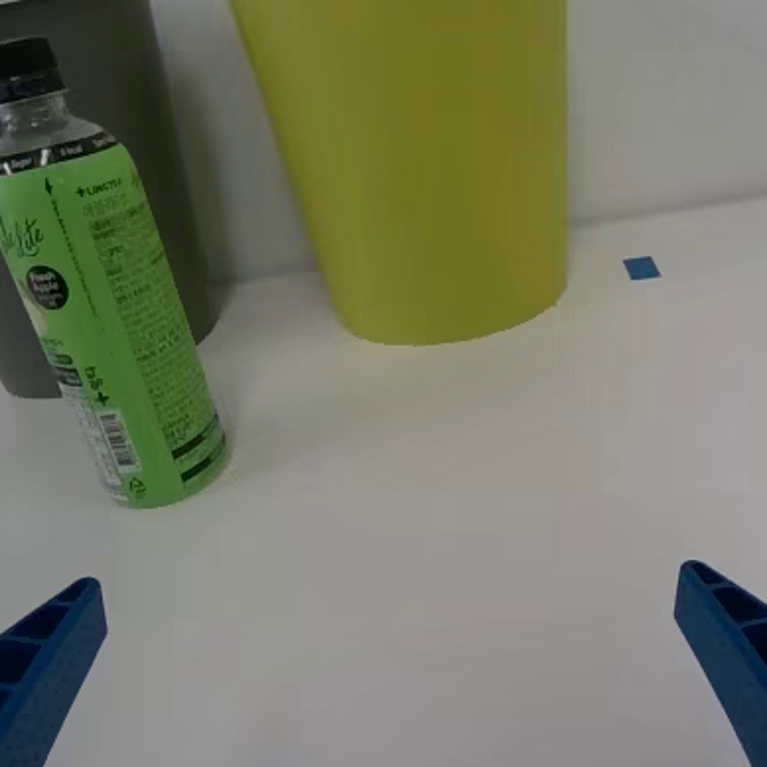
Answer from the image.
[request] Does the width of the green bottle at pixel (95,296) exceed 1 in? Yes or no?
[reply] Yes.
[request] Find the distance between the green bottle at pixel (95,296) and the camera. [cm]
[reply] 31.6 cm.
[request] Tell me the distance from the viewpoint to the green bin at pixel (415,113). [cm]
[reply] 40.1 cm.
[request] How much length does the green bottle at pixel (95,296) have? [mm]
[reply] 205 mm.
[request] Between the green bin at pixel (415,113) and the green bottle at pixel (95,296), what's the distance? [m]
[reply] 0.189 m.
